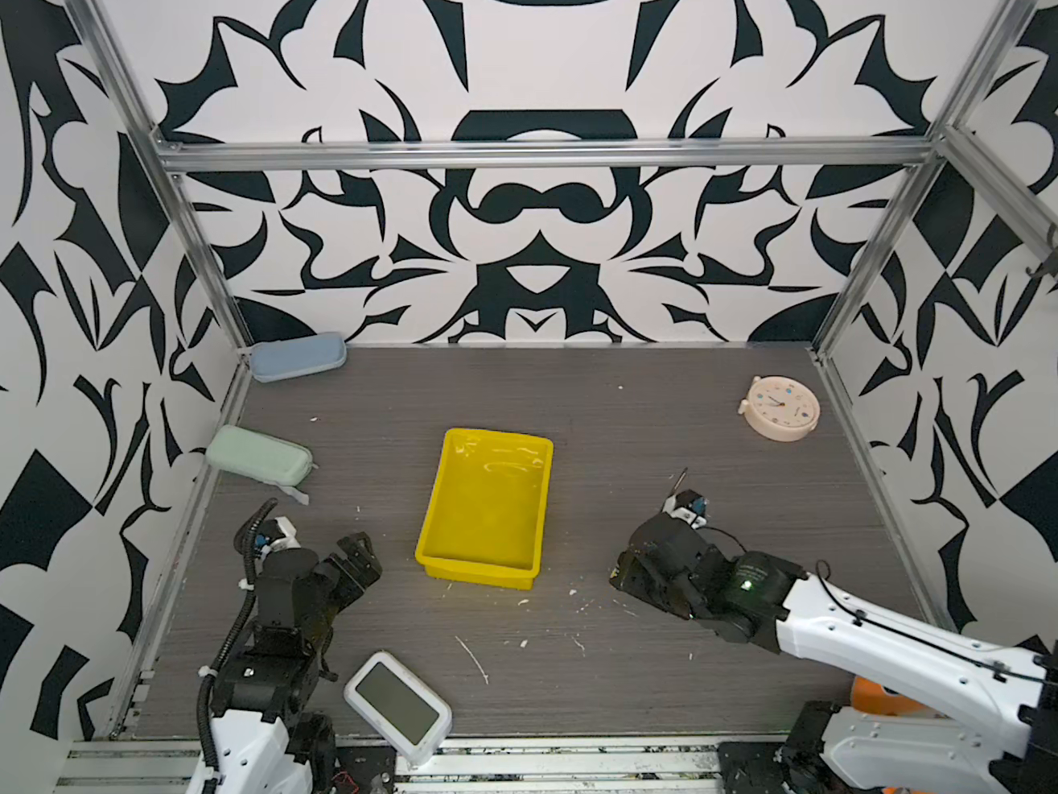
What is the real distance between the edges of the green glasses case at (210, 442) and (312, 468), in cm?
18.8
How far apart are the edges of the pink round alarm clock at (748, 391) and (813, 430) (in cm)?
12.8
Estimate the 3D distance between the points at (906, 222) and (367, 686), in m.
1.108
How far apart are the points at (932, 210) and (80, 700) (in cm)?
144.8
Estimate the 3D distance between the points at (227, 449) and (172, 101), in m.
0.543
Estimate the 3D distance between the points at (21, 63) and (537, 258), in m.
0.752
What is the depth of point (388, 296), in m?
1.193
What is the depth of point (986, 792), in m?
0.489
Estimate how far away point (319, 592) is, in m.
0.656
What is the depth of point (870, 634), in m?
0.501
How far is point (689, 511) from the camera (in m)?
0.746
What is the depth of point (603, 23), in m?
0.826
